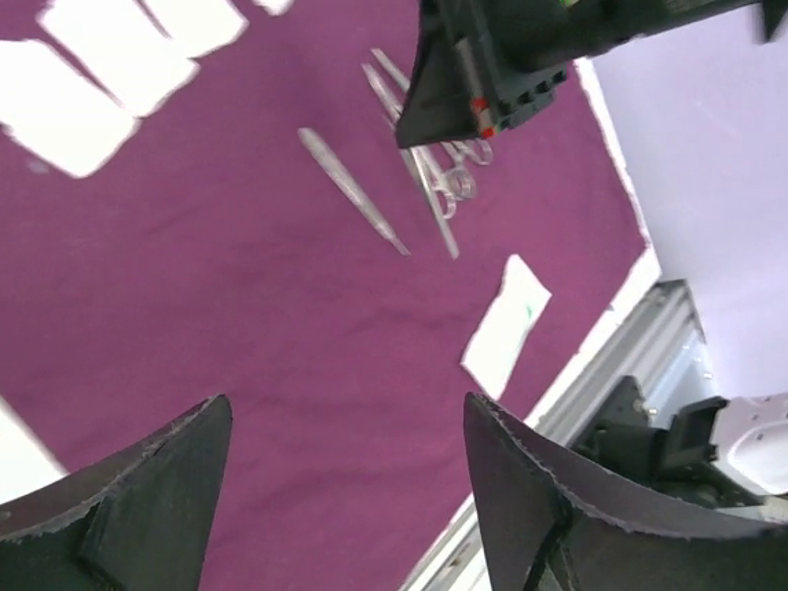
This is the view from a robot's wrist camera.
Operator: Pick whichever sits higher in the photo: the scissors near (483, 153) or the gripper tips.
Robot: The scissors near (483, 153).
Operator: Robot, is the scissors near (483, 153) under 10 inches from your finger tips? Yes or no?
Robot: No.
